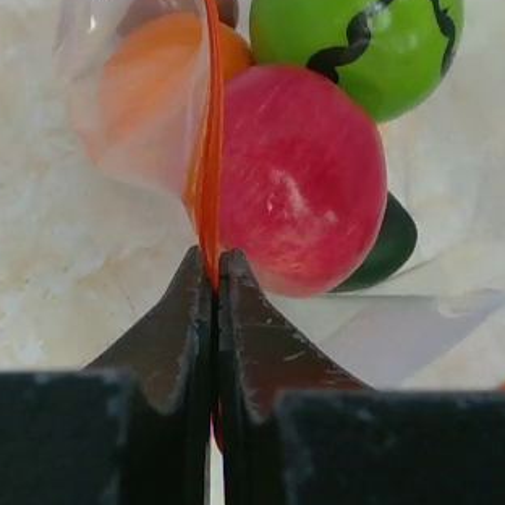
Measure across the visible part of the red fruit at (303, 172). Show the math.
True span ≈ 7.5 cm
Opposite edges: (300, 295), (307, 71)
Apparent span = √((307 - 300)² + (295 - 71)²) = 224 px
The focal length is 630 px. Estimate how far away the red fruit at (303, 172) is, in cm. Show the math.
Depth = focal length · true span / apparent span = 630 · 7.5 / 224 = 21.1 cm
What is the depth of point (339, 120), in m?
0.205
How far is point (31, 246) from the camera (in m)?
0.350
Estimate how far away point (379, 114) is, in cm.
23.6
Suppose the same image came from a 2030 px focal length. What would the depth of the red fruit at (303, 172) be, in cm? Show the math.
Depth = focal length · true span / apparent span = 2030 · 7.5 / 224 = 68.0 cm
